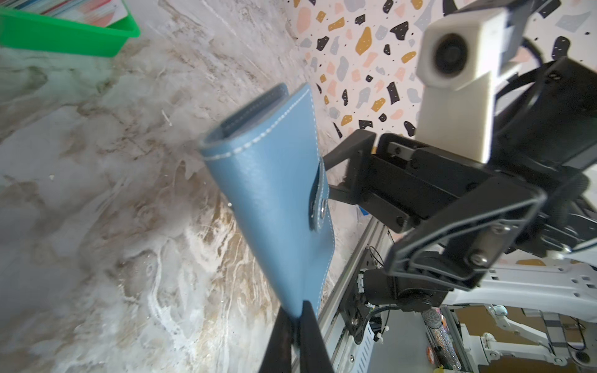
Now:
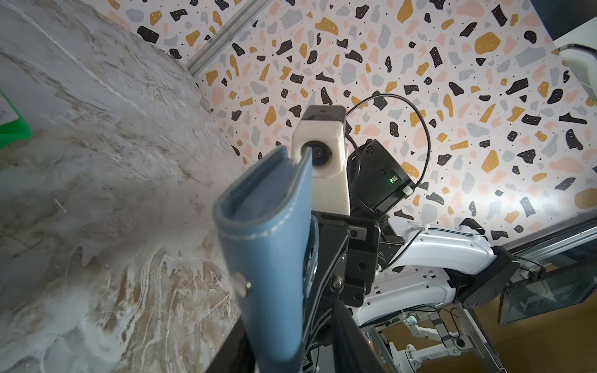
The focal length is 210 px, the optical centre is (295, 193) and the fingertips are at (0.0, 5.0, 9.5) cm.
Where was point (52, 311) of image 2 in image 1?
[164, 214]
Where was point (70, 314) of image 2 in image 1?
[178, 221]
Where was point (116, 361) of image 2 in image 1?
[213, 271]
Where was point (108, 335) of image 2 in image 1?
[207, 247]
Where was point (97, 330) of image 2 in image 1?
[198, 240]
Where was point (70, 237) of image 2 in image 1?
[175, 150]
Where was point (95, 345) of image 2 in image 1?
[197, 252]
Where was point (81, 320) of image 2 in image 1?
[186, 228]
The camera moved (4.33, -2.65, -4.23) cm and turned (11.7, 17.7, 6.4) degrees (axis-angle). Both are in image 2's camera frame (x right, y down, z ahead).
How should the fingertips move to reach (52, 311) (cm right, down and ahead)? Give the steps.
Same point in image 1: (164, 214)
Lens distortion: small, but non-square pixels can throw off triangulation
Depth ≈ 18.4 cm
Right of the camera ≈ -21.4 cm
Down from the camera ≈ 9.7 cm
Offset = (right, down, depth) − fingertips = (-21.4, 9.7, 18.4) − (0.0, 5.0, 9.5) = (-21.4, 4.7, 8.9) cm
Between the fingers? no
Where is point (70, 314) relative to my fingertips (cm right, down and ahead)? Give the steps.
Same point in image 1: (178, 221)
Lens distortion: small, but non-square pixels can throw off triangulation
Depth ≈ 19.3 cm
Right of the camera ≈ -20.7 cm
Down from the camera ≈ 10.4 cm
Offset = (right, down, depth) − fingertips = (-20.7, 10.4, 19.3) − (0.0, 5.0, 9.5) = (-20.7, 5.4, 9.8) cm
Between the fingers? no
